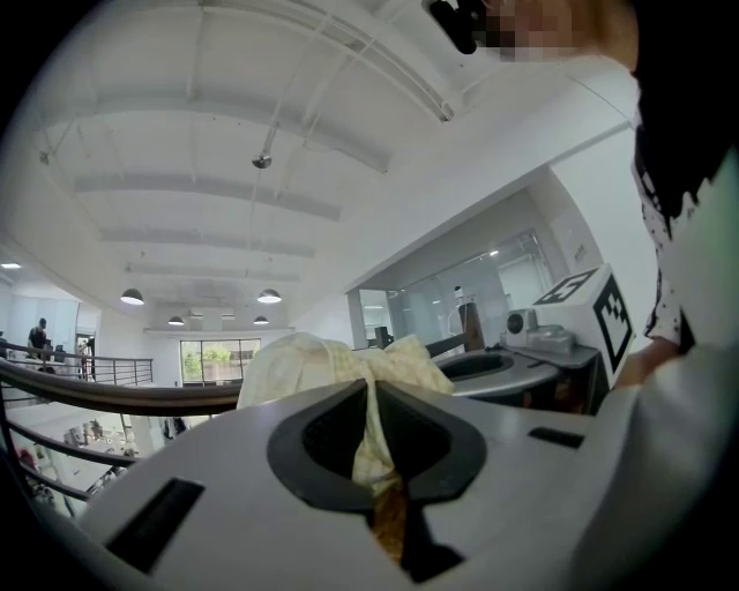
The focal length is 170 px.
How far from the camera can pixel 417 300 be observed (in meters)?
4.523

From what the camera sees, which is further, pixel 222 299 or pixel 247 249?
pixel 222 299

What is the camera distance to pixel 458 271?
3624 millimetres

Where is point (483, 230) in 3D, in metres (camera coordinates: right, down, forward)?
(2.342, -1.354, 3.087)

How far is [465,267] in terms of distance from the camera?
3506 millimetres

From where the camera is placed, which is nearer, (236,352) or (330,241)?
(330,241)

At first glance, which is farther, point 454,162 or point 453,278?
point 453,278

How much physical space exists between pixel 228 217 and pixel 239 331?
430.4 cm

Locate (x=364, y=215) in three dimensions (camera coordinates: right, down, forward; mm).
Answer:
(-81, -1419, 2893)

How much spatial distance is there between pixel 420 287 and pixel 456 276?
101.3 centimetres

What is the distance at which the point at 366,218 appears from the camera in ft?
9.338

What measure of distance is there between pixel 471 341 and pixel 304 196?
3442mm

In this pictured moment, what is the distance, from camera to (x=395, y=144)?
2.087 meters

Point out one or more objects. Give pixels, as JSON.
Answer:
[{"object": "cloth", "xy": [336, 364]}]

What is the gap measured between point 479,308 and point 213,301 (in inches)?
303.03

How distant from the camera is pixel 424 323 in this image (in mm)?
4334

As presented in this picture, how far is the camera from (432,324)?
13.672 feet

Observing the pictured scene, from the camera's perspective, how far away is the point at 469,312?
159.3 centimetres
